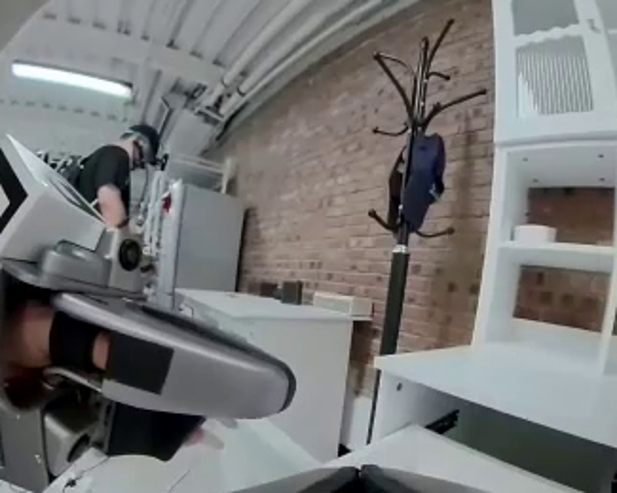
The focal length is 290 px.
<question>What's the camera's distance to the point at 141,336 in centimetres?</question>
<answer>Maybe 8.5 centimetres.</answer>
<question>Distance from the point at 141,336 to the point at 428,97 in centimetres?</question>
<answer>Around 150.6 centimetres, point to point.</answer>
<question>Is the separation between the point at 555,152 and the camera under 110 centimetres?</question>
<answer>Yes.</answer>
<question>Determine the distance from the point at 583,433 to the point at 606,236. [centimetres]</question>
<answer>75.8 centimetres or so.</answer>
